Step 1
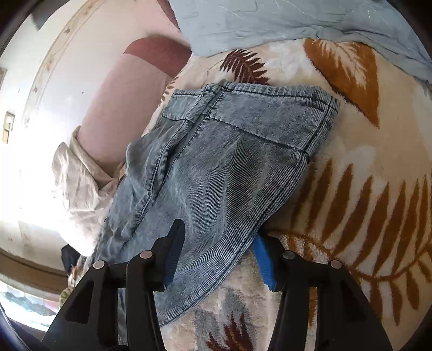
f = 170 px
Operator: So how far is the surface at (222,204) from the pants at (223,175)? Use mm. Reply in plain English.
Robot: Around 26 millimetres, point to point.
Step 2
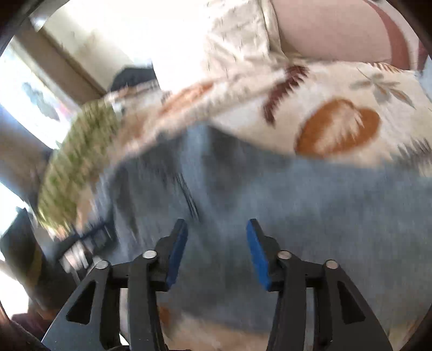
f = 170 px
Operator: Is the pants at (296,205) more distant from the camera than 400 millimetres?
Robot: no
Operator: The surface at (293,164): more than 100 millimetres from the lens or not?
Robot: yes
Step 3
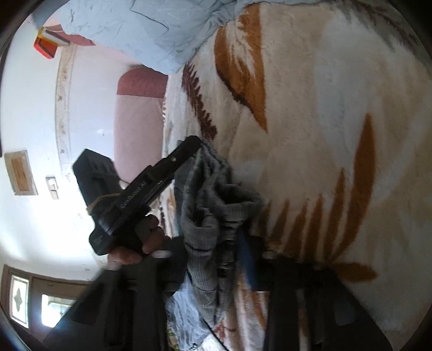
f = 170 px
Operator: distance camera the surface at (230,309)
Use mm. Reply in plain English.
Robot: 132 millimetres or so.
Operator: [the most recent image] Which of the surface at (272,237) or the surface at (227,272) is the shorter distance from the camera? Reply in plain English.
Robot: Looks like the surface at (272,237).
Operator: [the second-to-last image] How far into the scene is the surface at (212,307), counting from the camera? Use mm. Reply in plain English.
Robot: It's about 133 millimetres away.
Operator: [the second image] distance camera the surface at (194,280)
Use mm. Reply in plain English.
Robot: About 154 millimetres from the camera.
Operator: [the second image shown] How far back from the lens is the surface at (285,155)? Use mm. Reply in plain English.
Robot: 195 millimetres.
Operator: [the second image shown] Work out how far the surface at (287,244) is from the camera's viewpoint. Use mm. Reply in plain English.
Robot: Maybe 137 millimetres.
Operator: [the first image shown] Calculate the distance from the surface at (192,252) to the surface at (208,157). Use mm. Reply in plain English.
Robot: Around 96 millimetres.
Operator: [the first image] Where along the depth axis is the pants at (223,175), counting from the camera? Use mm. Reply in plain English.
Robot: I'd estimate 141 millimetres.
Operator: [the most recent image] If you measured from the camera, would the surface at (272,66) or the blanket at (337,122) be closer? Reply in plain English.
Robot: I'd say the blanket at (337,122).
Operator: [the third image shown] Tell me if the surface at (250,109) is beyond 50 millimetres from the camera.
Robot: yes
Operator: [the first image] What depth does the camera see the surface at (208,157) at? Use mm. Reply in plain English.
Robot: Approximately 170 millimetres.
